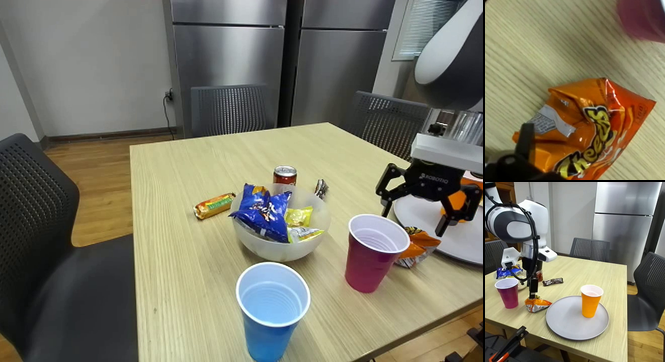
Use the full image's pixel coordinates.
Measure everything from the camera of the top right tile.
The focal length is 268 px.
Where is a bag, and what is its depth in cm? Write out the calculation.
Position in the image: (583, 127)
Opposite edges: (546, 100), (622, 152)
Apparent size = √((622 − 546)² + (152 − 100)²) = 92 px
Physical size ≈ 7.6 cm
Distance = focal length × physical size ÷ apparent size = 268 × 7.6 ÷ 92 = 22.1 cm
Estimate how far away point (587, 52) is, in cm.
23.9
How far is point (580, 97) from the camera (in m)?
0.202
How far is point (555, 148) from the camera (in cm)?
20.6
